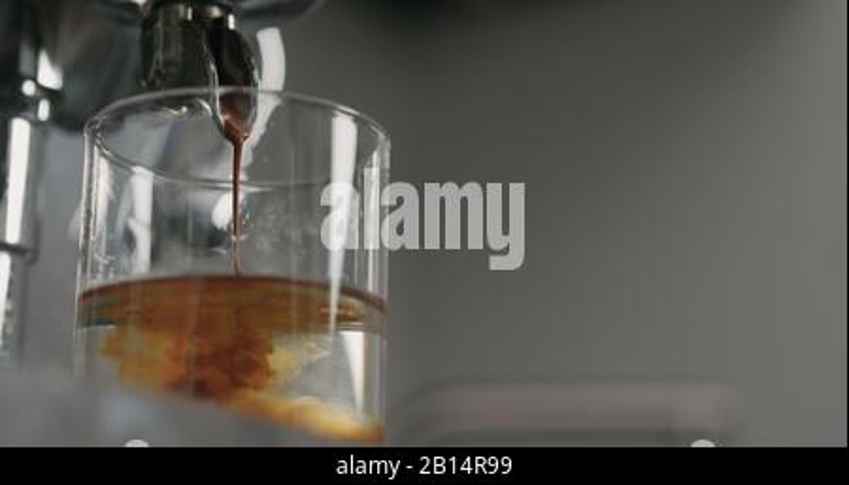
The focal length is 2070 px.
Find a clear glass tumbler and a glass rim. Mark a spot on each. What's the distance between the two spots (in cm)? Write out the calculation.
Clear glass tumbler: at (238, 255), depth ≈ 47.2 cm
Glass rim: at (185, 91), depth ≈ 47.1 cm
Difference in the image plane ≈ 3.9 cm
Depth difference = 47.2 - 47.1 = 0.1 cm
Straight-line distance = sqrt(difference in the image plane^2 + depth difference^2) = sqrt(3.9^2 + 0.1^2) = 3.9 cm
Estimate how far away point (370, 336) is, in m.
0.473
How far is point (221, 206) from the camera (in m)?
0.484
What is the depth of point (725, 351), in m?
0.636
